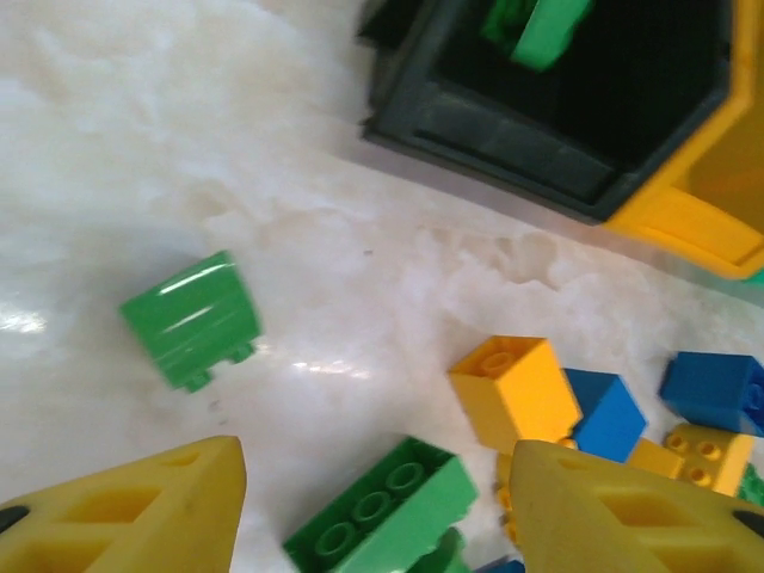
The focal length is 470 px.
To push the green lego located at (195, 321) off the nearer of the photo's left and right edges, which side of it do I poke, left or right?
right

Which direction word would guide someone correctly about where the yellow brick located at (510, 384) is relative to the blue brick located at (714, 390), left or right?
left

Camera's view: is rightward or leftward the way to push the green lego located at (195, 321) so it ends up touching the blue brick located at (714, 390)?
rightward

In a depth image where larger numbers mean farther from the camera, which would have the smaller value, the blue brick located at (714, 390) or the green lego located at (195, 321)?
the green lego

